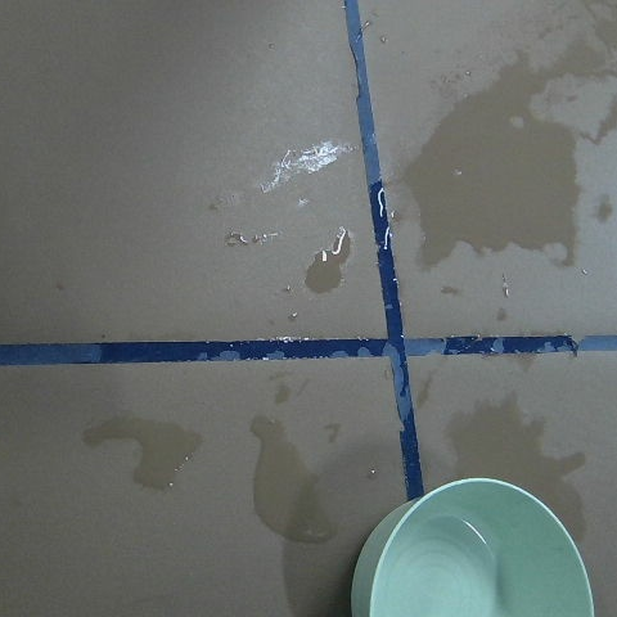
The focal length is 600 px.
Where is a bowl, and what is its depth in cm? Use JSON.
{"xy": [477, 549], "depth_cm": 31.5}
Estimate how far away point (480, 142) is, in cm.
38.9
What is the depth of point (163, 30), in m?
0.337
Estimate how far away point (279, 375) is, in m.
0.310
